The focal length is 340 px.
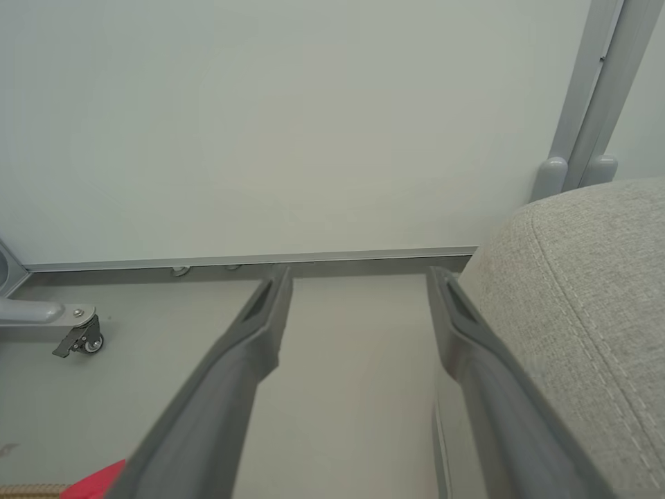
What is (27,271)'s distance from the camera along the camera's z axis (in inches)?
26.59

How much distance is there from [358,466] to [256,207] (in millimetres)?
389

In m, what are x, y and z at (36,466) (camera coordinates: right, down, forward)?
(-0.397, 0.292, 0.448)

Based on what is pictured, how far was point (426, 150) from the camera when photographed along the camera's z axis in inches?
18.51

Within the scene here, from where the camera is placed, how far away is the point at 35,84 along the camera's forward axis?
0.443 meters

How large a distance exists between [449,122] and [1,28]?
0.569 meters

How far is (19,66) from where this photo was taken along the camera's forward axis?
1.408ft

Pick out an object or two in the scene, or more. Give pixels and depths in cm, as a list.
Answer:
- seat (651, 311): 14.1 cm
- pale wall panel (285, 125): 46.1 cm
- caster (86, 339): 55.9 cm

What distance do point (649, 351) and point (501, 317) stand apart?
7.5 centimetres

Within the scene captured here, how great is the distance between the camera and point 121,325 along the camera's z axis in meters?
0.627

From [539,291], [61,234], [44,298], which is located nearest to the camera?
[539,291]

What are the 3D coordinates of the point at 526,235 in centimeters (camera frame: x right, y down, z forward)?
(12.9, -0.9, 21.9)

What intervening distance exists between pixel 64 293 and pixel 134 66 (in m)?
0.530

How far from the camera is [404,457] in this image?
1.332ft

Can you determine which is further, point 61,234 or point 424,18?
point 61,234

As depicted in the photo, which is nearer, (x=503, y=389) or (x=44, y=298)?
(x=503, y=389)

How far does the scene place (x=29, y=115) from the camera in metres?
0.471

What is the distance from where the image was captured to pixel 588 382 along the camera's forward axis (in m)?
0.141
